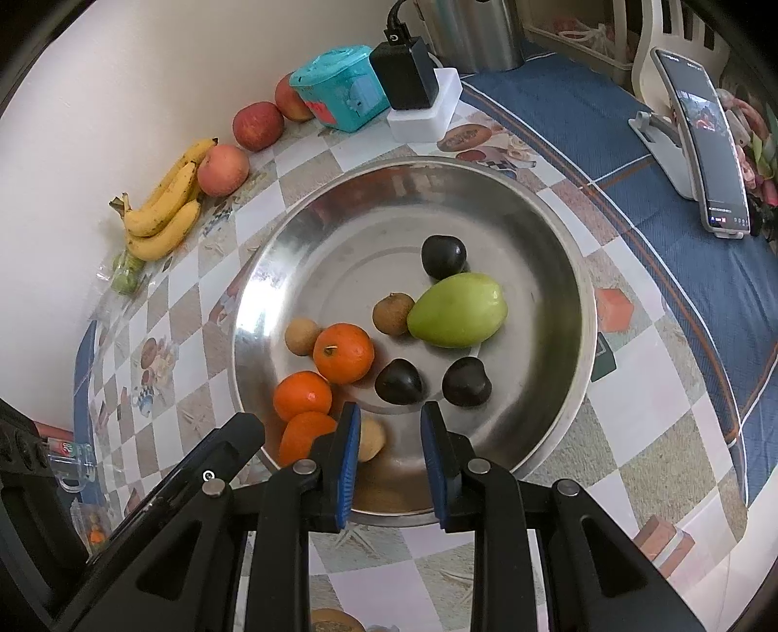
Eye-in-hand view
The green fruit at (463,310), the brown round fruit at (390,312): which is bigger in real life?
green fruit
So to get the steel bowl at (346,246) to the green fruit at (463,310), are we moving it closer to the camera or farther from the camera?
closer
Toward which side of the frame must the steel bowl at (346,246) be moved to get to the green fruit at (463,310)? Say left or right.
right
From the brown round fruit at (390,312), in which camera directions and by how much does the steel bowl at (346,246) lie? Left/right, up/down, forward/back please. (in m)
0.033 left, 0.056 up, 0.054 forward
